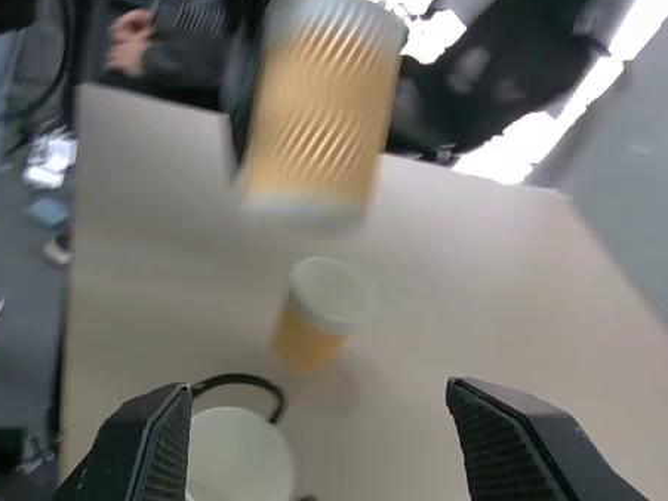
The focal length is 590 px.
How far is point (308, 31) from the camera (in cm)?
20.7
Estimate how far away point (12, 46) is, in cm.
56.5
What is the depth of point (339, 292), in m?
0.494
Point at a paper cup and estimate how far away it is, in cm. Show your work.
Position in the image: (329, 301)
Opposite edges: (309, 373), (340, 261)
Span in the image = √((340 - 309)² + (373 - 261)²) = 116 px
Actual span ≈ 9.9 cm
Distance = focal length · actual span / span in the image = 590 · 9.9 / 116 = 50.4 cm
